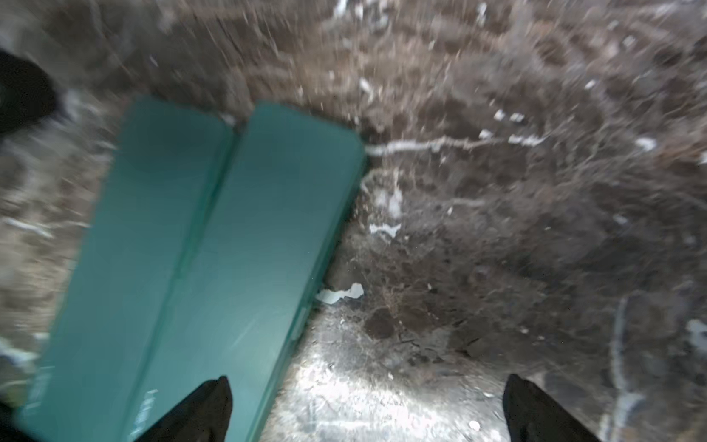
Question: The spot at pixel (x=452, y=5) from the spot at pixel (x=663, y=12), distance?
Options: 4.0 cm | 10.7 cm | 17.6 cm | 6.6 cm
Answer: 10.7 cm

Question: Estimate the distance between the camera and the spot at pixel (x=368, y=36).
Options: 8.6 cm | 18.0 cm | 4.1 cm | 2.0 cm
Answer: 18.0 cm

Question: What is the range offset of the spot at pixel (x=317, y=28) behind the spot at pixel (x=521, y=371)?
Options: 2.7 cm | 4.8 cm
Answer: 4.8 cm

Question: How far is the spot at pixel (x=521, y=371) located from the spot at pixel (x=317, y=28)?
Options: 22.3 cm | 11.9 cm
Answer: 22.3 cm

